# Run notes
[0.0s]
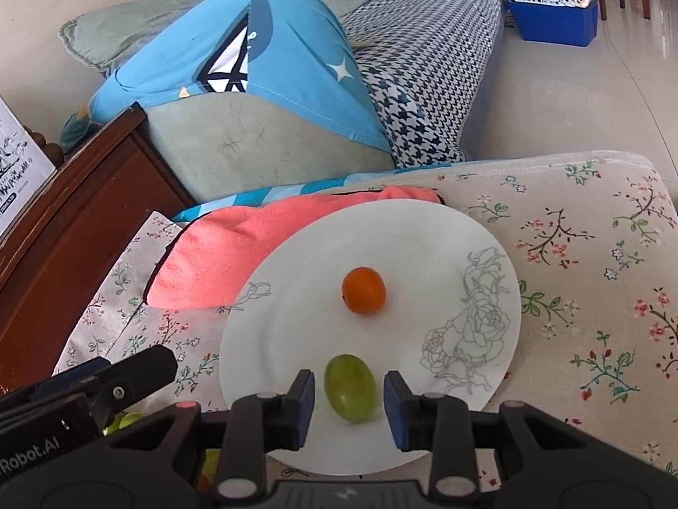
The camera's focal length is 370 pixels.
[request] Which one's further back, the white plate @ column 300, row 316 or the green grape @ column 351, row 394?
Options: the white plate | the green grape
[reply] the white plate
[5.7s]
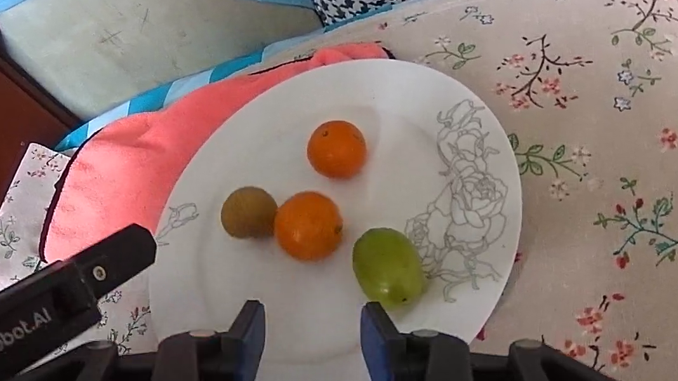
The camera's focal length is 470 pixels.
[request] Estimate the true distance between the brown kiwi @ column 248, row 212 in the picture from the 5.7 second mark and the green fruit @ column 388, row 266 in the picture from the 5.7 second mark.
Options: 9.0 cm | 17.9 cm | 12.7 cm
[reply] 9.0 cm
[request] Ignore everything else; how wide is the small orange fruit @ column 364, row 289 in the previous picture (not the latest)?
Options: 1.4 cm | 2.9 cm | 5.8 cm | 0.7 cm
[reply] 2.9 cm
